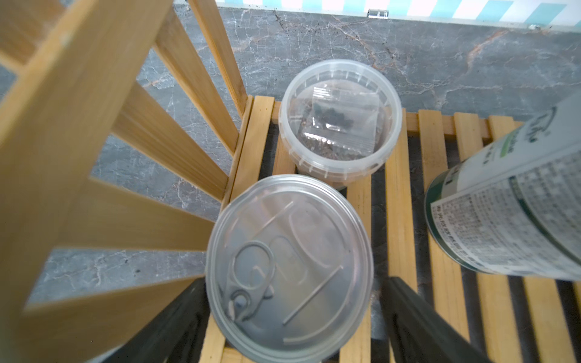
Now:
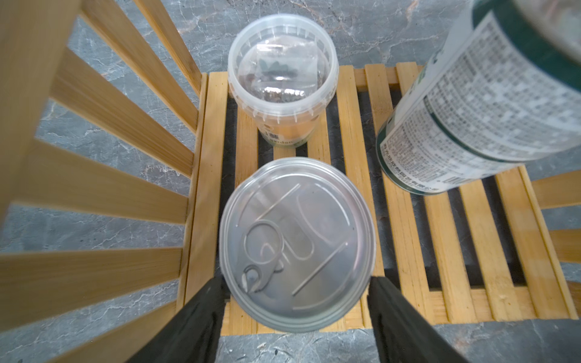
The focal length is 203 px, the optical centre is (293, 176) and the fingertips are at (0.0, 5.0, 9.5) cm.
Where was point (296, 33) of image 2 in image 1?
[356, 79]
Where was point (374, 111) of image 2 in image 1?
[425, 162]
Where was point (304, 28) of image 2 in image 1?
[366, 76]
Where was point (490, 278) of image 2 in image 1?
out of view
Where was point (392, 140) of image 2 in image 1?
[450, 206]
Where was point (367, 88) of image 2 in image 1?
[419, 135]
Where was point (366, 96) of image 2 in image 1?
[416, 143]
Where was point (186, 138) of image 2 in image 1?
[222, 157]
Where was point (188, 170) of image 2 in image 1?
[220, 194]
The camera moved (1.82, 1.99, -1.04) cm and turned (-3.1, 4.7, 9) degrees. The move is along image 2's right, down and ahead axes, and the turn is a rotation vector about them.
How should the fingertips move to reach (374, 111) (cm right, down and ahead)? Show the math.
Match in image 1: (425, 162)
Lens distortion: small
With the camera's turn undone = (425, 162) rotated by (3.1, -4.7, -9) degrees = (399, 133)
Disparity in x = 399 - 374 = 25 px
Pixels from centre = 399 - 293 = 106 px
Depth = (focal length * move right - pixels from centre * move ahead) / disparity = (203 * 1.82 - 106 * (-1.04)) / 25 = (369.46 - (-110.24)) / 25 = 479.7 / 25 = 19.2 cm
Right of the camera: about 7.7 cm
Down from the camera: about -5.7 cm
Offset = (right, down, depth) - fingertips = (7.7, -5.7, 19.2) - (0.0, 5.0, 9.5) = (7.7, -10.7, 9.7) cm
If I closed now, would that point be between the fingertips? no
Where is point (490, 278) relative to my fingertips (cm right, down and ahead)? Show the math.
Match in image 1: out of view, so can't triangulate
Estimated depth: about 14.9 cm
Right of the camera: about 14.5 cm
Down from the camera: about 7.1 cm
Offset = (right, down, depth) - fingertips = (14.5, 7.1, 14.9) - (0.0, 5.0, 9.5) = (14.5, 2.1, 5.4) cm
If I closed now, would that point be between the fingertips? no
